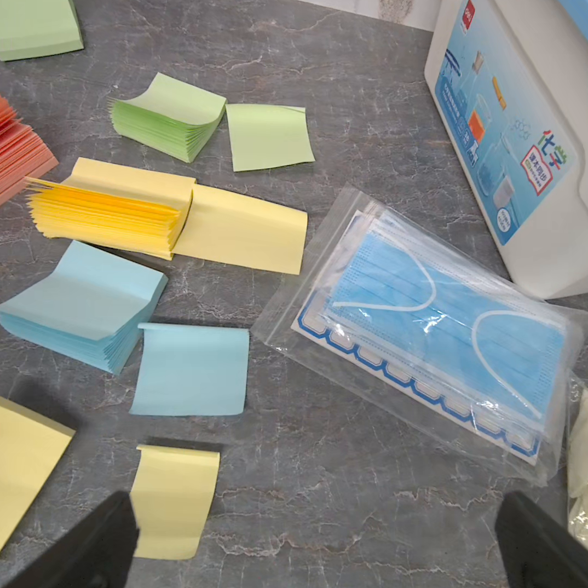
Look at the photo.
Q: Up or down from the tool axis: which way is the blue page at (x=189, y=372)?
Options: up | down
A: down
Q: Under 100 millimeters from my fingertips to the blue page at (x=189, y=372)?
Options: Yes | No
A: No
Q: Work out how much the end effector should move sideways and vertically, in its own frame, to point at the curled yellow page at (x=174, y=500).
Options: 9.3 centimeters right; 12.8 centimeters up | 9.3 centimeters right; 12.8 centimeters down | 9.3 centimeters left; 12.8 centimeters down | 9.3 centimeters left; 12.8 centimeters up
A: 9.3 centimeters left; 12.8 centimeters down
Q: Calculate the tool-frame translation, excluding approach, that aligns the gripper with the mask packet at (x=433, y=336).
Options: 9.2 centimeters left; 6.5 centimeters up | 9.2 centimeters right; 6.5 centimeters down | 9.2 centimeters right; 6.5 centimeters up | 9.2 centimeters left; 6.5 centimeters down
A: 9.2 centimeters right; 6.5 centimeters down
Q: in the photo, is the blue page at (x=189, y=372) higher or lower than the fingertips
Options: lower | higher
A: higher
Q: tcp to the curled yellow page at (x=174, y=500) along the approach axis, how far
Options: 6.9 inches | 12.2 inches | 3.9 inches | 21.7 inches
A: 3.9 inches
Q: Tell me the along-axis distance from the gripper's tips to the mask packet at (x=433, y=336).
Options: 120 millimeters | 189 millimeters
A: 189 millimeters
